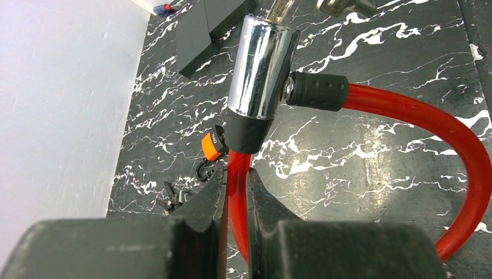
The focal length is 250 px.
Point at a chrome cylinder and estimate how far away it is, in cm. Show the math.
Position in the image: (268, 40)
Opposite edges: (246, 116), (273, 23)
Apparent size = √((273 - 246)² + (116 - 23)²) = 97 px
Actual size ≈ 3.9 cm
Depth = focal length · actual size / apparent size = 250 · 3.9 / 97 = 10.1 cm
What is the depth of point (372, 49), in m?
0.30
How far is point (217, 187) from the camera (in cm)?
10.5
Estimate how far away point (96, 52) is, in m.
0.67
